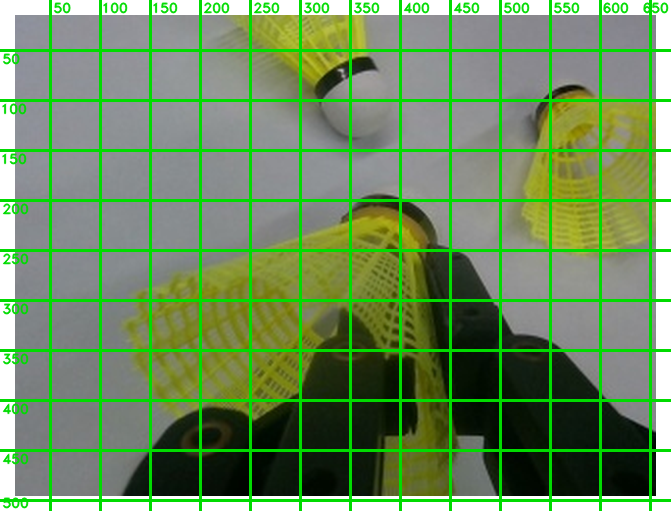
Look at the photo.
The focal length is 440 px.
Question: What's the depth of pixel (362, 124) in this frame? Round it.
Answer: Roughly 0.16 m.

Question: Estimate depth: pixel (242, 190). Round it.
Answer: Roughly 0.16 m.

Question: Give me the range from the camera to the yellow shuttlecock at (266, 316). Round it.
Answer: Roughly 0.11 m.

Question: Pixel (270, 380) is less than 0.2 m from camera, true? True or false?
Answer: True.

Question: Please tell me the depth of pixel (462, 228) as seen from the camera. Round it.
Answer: Roughly 0.17 m.

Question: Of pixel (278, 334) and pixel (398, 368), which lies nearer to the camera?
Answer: Pixel (398, 368).

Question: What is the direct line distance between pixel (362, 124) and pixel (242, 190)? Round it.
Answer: Roughly 0.05 m.

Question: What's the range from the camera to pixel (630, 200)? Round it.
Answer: Roughly 0.17 m.

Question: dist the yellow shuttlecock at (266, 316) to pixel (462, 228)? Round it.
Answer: Roughly 0.09 m.

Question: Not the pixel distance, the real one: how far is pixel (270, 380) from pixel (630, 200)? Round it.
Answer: Roughly 0.16 m.

